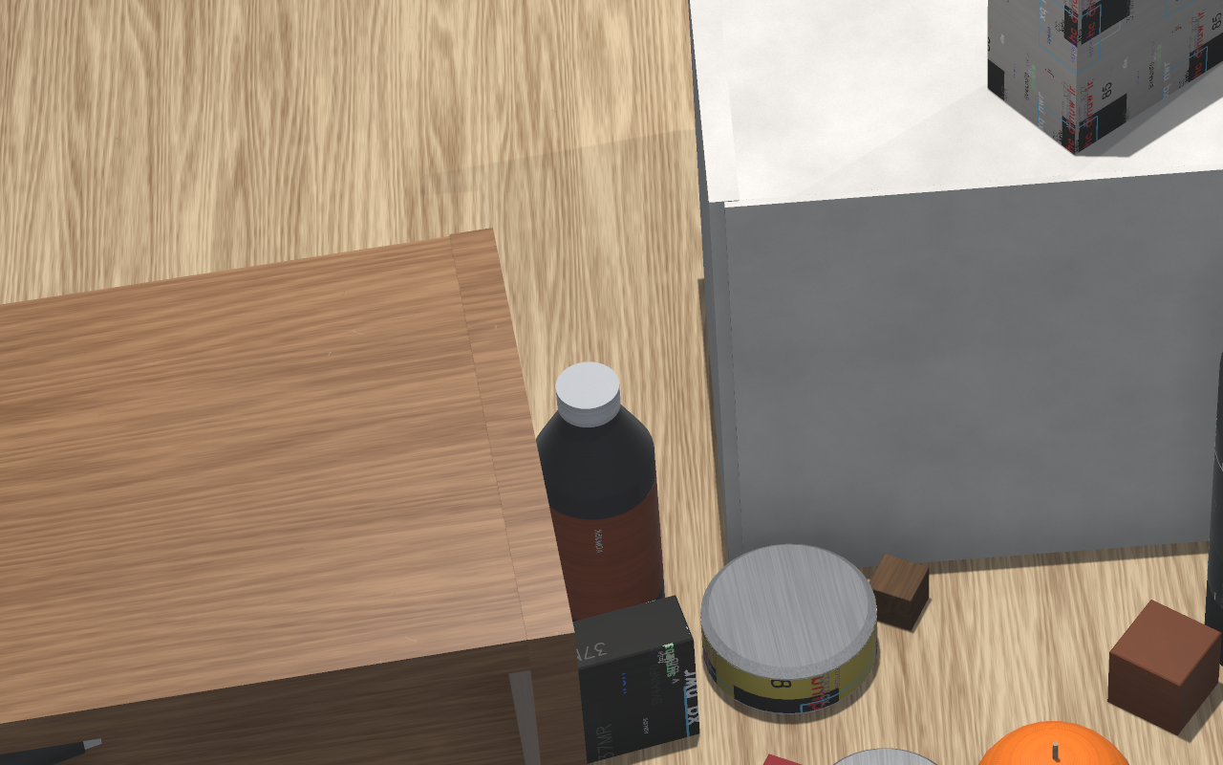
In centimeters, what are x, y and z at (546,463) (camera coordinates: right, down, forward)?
(-3.1, 3.8, 222.1)

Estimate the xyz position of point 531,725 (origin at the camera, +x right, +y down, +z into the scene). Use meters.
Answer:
(-0.031, 0.135, 1.840)

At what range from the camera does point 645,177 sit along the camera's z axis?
2.511m

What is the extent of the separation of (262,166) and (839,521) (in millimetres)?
427

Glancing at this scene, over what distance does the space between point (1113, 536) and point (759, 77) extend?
1.012 feet

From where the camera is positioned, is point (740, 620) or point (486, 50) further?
point (486, 50)

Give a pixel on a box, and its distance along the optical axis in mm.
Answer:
(636, 678), 2207 mm

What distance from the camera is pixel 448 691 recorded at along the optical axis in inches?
78.66

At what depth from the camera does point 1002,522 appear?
7.539ft

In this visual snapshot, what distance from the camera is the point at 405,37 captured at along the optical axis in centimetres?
259.6

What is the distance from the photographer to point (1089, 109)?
6.968 ft

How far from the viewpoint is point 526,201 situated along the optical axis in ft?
8.214

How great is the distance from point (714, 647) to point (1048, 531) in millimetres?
184

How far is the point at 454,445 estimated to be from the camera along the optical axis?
5.988 ft

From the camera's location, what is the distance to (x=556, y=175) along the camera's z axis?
2.516 meters

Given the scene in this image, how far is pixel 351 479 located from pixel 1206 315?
1.779 feet

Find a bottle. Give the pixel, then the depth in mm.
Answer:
(601, 494), 2213 mm

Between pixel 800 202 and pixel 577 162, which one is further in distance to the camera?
pixel 577 162

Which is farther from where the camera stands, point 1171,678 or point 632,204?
point 632,204
